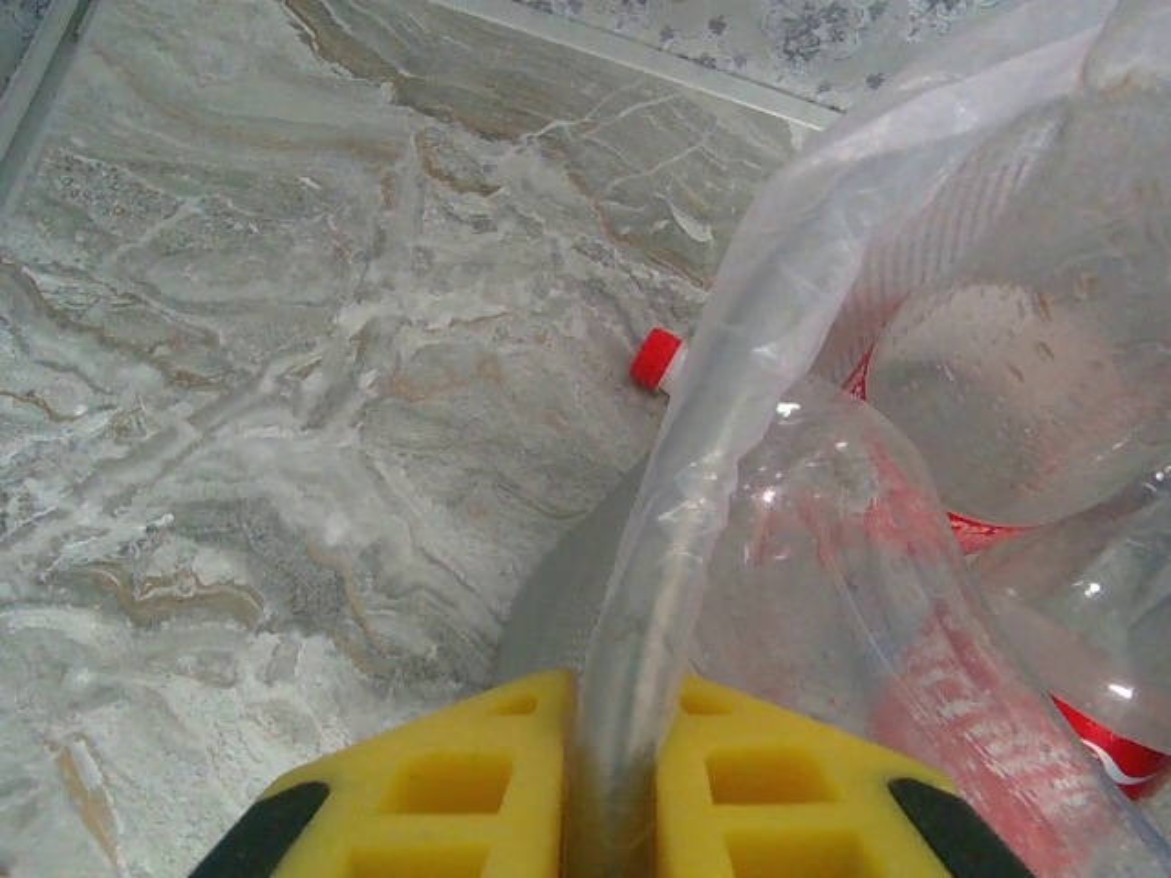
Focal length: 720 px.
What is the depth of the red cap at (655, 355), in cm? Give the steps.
Actual size ≈ 3.1 cm
Opposite edges: (642, 384), (668, 331)
Size in the image = √((668 − 642)² + (384 − 331)²) = 59 px
Depth = focal length × actual size / size in the image = 720 × 3.1 / 59 = 37.8 cm
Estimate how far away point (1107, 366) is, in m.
0.156
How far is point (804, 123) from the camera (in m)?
0.483
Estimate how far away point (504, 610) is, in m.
0.344
